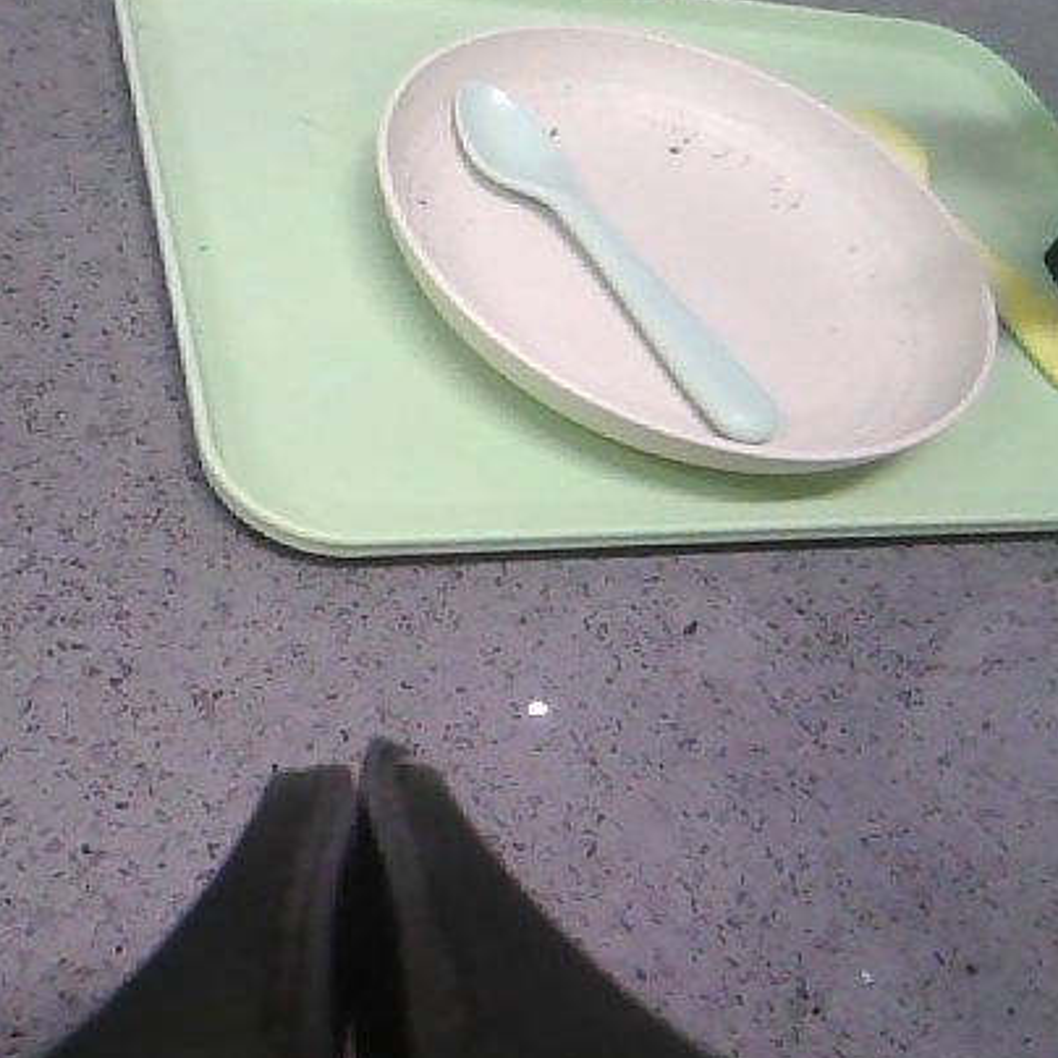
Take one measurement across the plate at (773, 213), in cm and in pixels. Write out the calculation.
True size ~ 19.4 cm
Edges: (387, 105), (973, 398)
Apparent size = sqrt((973 - 387)**2 + (398 - 105)**2) = 655 px
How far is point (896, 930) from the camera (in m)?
0.295
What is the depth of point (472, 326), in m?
0.346
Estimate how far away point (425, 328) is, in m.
0.379
